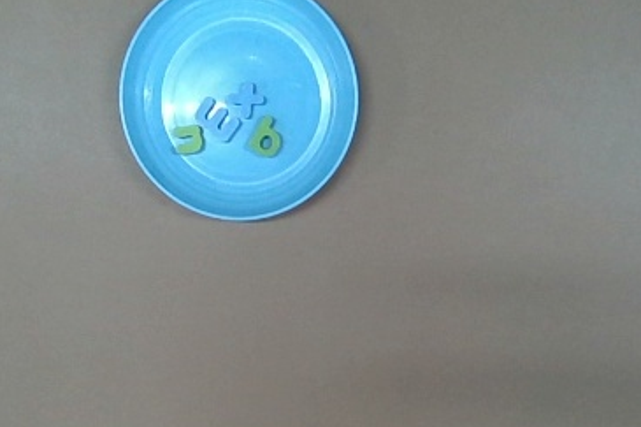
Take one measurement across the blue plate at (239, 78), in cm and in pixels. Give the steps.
True size ~ 19.9 cm
Opposite edges: (120, 97), (357, 97)
Size in the image = 357 - 120 = 237 px
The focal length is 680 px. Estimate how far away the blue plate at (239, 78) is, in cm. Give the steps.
Depth = focal length * true size / size in the image = 680 * 19.9 / 237 = 57.1 cm
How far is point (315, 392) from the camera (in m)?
0.638
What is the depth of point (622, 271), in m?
0.616
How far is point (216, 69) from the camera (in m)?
0.578
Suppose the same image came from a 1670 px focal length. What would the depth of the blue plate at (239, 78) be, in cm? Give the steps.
Depth = focal length * true size / size in the image = 1670 * 19.9 / 237 = 140.2 cm
